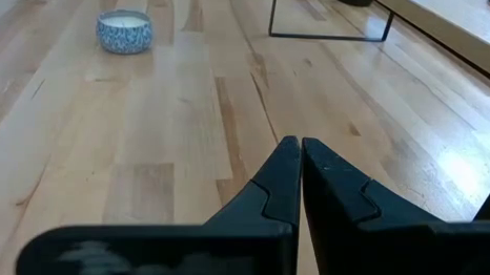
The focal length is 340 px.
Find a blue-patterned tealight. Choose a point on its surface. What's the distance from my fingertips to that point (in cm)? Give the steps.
Where the fingertips would meet: pixel (308, 156), depth: about 10.9 cm
Blue-patterned tealight: pixel (123, 25), depth: about 38.2 cm
Ahead = object depth - fingertip depth = 38.2 - 10.9 = 27.3 cm
Right of the fingertips: about -17.9 cm
Down from the fingertips: about -9.9 cm
Total distance = sqrt(ahead^2 + right^2 + down^2) = sqrt(27.3^2 + (-17.9)^2 + (-9.9)^2) = 34.1 cm
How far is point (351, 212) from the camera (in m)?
0.06
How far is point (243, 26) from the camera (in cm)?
52.8
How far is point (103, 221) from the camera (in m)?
0.21
